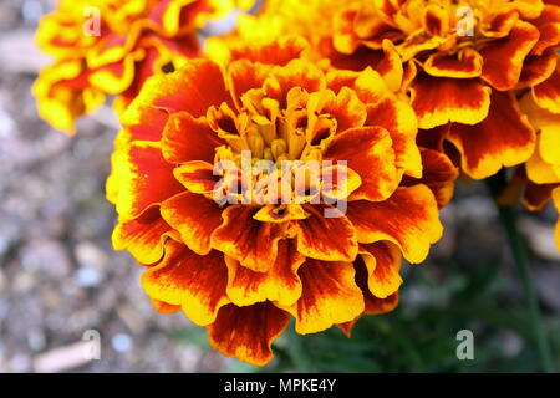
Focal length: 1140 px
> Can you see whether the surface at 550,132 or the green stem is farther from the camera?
green stem
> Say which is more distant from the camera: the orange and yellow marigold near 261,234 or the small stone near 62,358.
small stone
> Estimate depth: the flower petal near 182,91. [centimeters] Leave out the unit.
17.5
